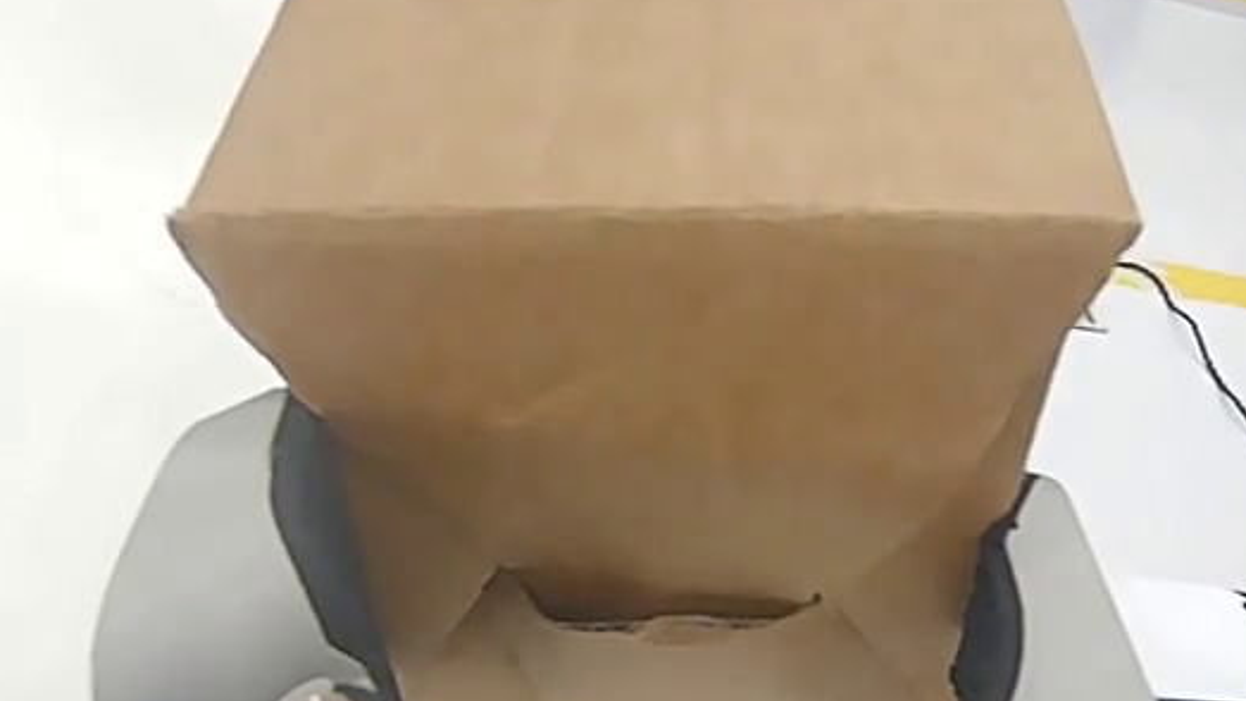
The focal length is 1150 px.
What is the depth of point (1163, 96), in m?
2.46
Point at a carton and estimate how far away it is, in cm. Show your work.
Location: (677, 108)
Edge pixels: (207, 288), (1091, 296)
Size in the image = √((1091 - 207)² + (296 - 288)²) = 884 px
Actual size ≈ 7.2 cm
Distance from the camera = focal length × actual size / size in the image = 1150 × 7.2 / 884 = 9.4 cm
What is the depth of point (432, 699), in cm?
13.7
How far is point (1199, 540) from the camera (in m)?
1.46
